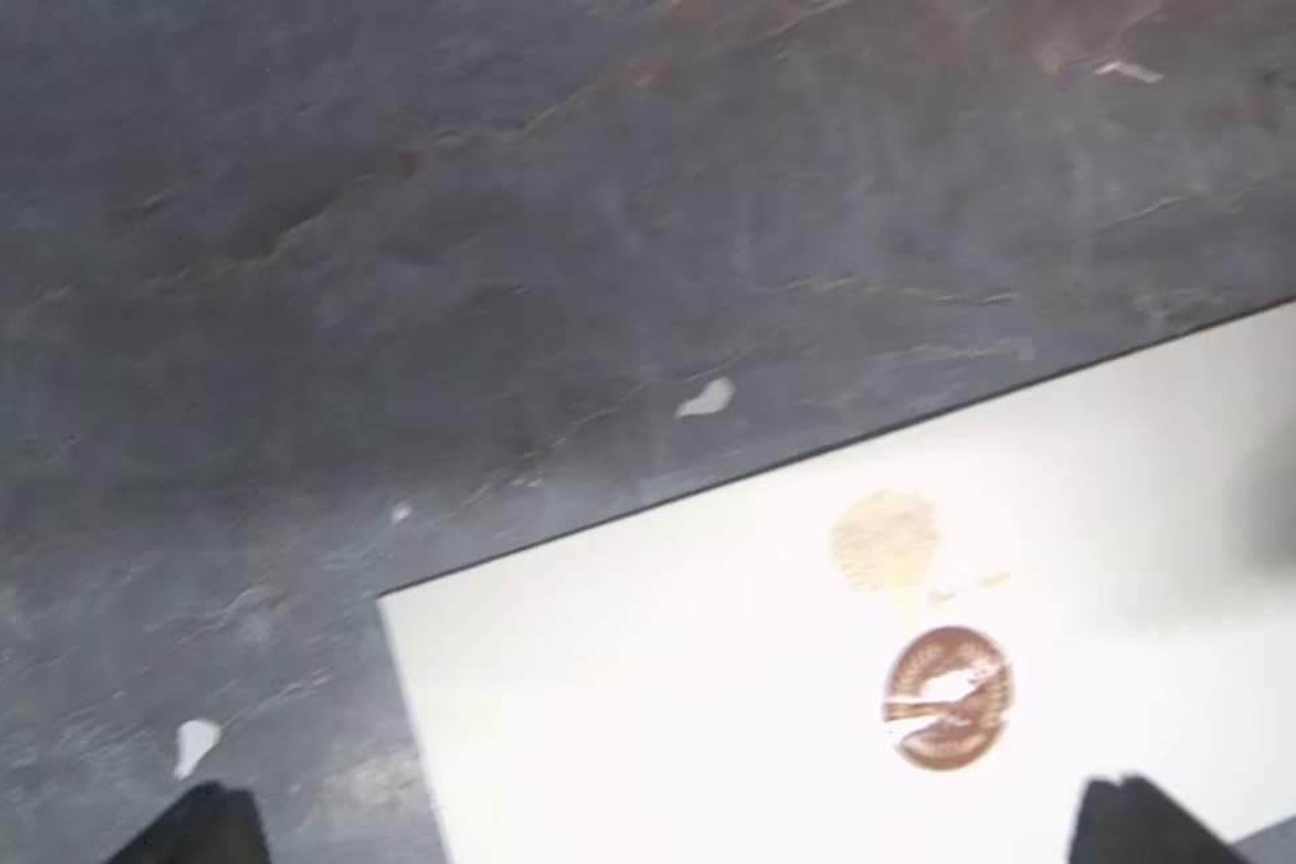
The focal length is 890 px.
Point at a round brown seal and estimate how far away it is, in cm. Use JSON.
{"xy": [950, 695], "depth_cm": 19.7}
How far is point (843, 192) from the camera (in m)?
0.187
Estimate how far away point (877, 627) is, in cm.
19.3
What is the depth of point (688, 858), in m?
0.188
